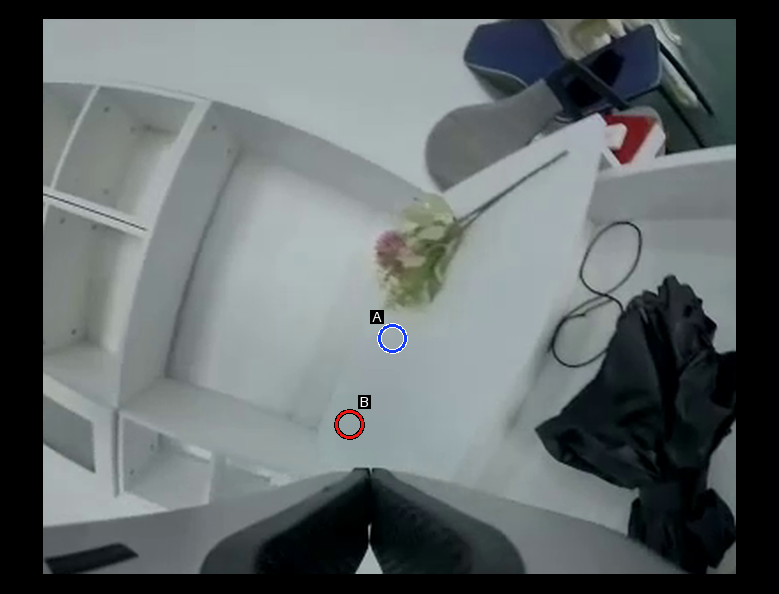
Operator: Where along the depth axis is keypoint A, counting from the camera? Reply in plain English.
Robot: I'd say 49.3 centimetres.
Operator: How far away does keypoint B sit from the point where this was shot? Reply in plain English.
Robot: About 51.6 centimetres.
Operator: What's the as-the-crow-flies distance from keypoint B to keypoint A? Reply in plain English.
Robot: I get 21.4 centimetres.
